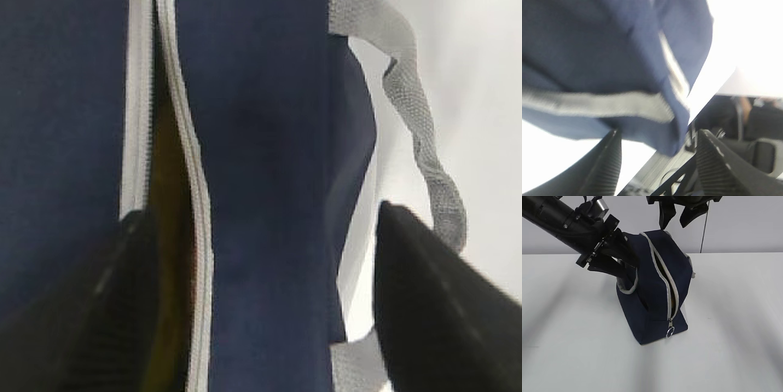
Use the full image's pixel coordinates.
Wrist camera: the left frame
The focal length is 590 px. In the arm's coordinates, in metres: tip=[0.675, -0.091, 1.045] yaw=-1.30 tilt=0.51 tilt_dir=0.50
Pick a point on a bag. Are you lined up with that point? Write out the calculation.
Bag: at (254, 98)
Spot straight below the gripper: (305, 190)
Gap right in the picture ~ -0.005 m
Gap up in the picture ~ 0.034 m
Picture right, in the arm's axes = (cos(yaw), sin(yaw)) = (cos(-1.30), sin(-1.30)) = (0.267, -0.964)
Picture up, in the arm's axes = (-sin(yaw), cos(yaw)) = (0.964, 0.267)
Move = gap right * picture right + gap up * picture up = -0.005 * (0.267, -0.964) + 0.034 * (0.964, 0.267) = (0.031, 0.014) m
New position = tip + move = (0.675, -0.091) + (0.031, 0.014) = (0.706, -0.077) m
Distance to move = sqrt(0.031**2 + 0.014**2) = 0.034 m
Lined up (within 0.02 m)? 0.034 >= 0.02, so no
